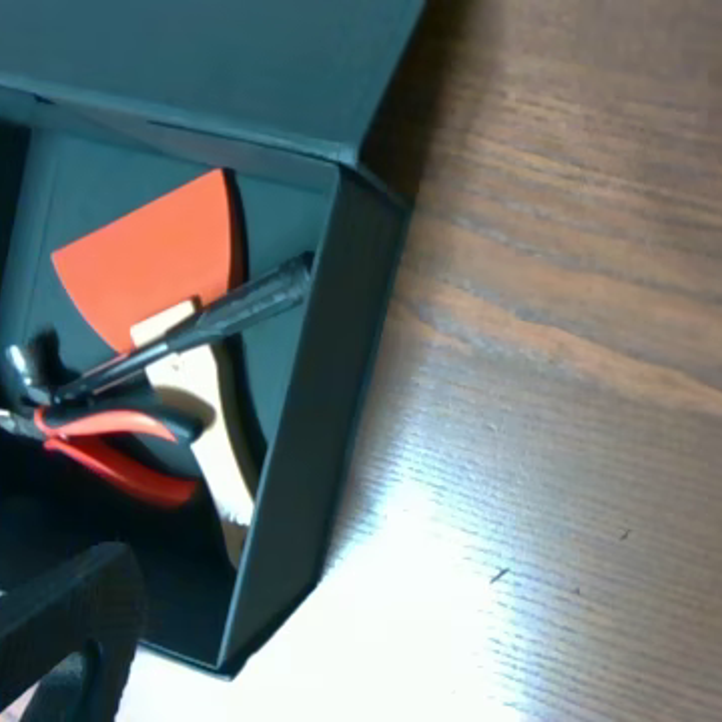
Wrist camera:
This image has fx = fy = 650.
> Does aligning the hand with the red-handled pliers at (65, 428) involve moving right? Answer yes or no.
no
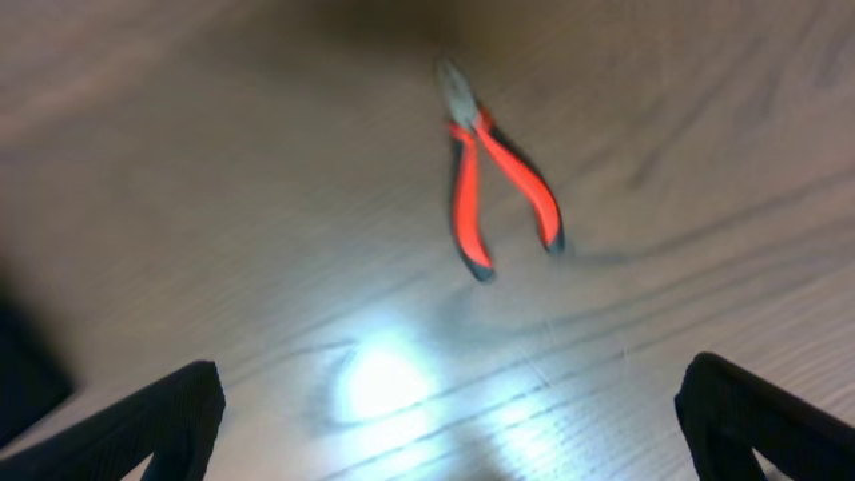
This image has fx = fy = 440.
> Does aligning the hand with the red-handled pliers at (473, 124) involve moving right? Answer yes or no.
yes
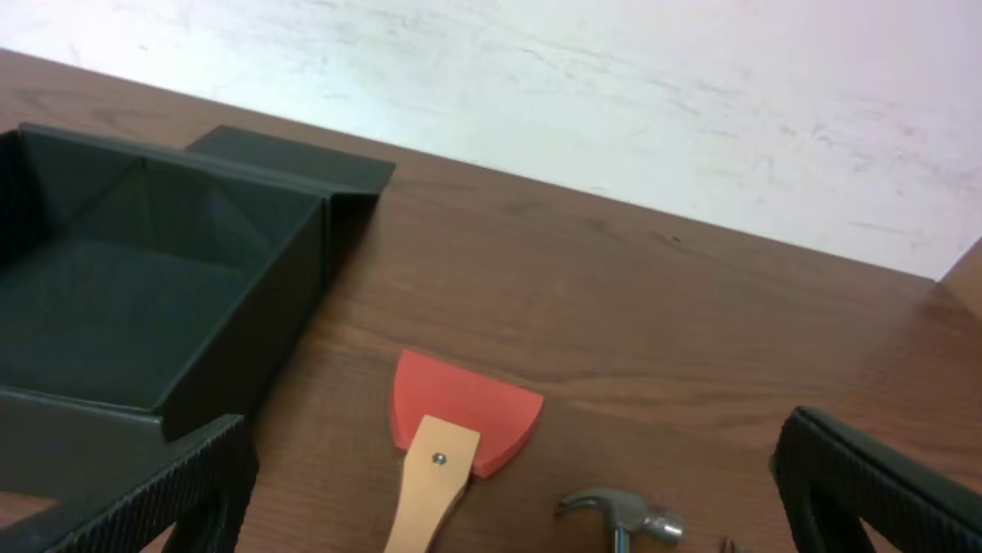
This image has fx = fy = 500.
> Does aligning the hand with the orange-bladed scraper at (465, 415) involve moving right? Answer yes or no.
no
